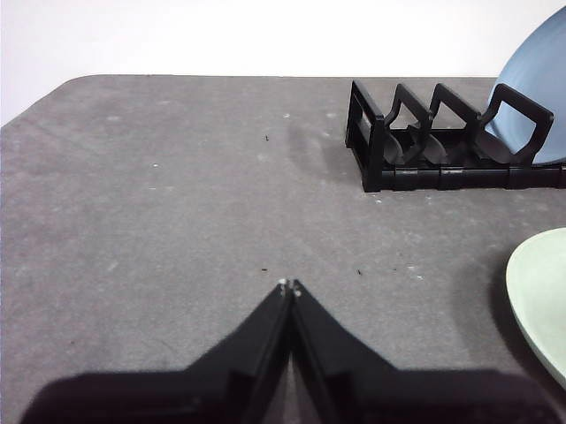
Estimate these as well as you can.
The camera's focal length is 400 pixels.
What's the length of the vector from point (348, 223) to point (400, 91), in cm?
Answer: 19.6 centimetres.
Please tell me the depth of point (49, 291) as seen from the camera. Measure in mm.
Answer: 280 millimetres.
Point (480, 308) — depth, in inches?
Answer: 10.9 inches.
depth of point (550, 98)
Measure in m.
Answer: 0.446 metres.
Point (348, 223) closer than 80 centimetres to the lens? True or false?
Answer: True.
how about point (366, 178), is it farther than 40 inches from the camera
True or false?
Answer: False.
